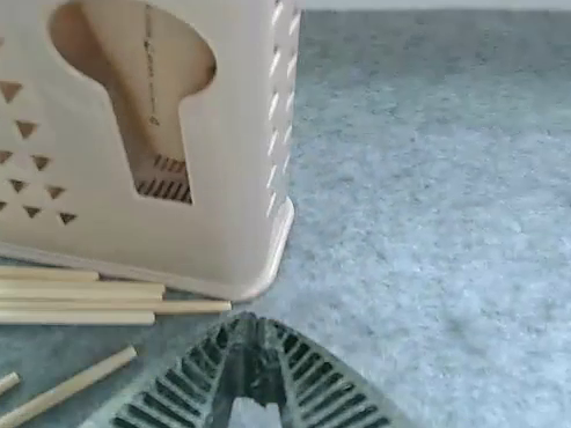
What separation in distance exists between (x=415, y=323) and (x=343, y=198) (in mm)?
81

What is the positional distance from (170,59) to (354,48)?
0.26 meters

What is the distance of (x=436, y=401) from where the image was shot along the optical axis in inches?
7.78

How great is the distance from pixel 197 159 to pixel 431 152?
0.17m

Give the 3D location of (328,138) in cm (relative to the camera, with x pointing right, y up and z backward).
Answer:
(2.6, 4.5, -31.2)

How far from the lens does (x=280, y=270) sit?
24.1cm

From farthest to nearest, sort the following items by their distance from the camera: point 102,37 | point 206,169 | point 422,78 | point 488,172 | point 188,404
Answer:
point 422,78 > point 488,172 > point 206,169 > point 102,37 > point 188,404

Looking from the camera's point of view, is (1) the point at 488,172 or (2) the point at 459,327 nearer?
(2) the point at 459,327

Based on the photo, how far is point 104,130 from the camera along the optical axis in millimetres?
173

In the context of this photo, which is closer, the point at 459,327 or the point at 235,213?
the point at 235,213

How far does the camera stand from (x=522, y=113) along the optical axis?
33.5 centimetres

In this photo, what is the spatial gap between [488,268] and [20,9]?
211 mm

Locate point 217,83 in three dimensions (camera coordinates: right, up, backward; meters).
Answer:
(-0.019, 0.037, -0.150)

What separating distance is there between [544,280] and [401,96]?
15.7 cm

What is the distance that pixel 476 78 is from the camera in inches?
14.29

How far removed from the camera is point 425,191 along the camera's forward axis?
0.924 feet

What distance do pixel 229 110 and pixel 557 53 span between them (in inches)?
13.05

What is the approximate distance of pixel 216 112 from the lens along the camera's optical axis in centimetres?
15.8

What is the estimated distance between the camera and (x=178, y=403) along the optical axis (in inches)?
3.74

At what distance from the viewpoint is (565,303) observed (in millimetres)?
231

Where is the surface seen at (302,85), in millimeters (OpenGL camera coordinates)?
(12, 87, -352)

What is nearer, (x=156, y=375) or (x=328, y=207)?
(x=156, y=375)

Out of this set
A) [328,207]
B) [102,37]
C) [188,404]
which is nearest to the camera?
[188,404]
